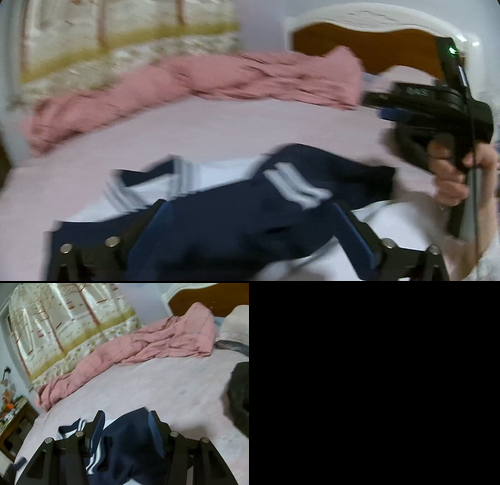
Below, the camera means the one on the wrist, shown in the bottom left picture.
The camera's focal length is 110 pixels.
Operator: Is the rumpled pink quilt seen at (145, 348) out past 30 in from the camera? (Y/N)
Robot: N.
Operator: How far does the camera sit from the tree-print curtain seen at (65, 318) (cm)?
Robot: 86.2
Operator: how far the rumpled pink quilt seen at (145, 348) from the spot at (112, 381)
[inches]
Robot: 11.1
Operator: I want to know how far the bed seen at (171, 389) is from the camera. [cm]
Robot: 34.1
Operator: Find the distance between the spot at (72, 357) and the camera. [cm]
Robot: 104.9
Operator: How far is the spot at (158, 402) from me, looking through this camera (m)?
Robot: 0.326
